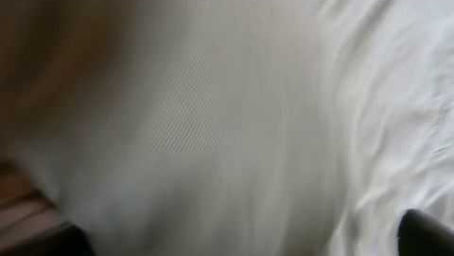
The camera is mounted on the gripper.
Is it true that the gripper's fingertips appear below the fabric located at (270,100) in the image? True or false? True
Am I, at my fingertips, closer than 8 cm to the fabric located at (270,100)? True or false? True
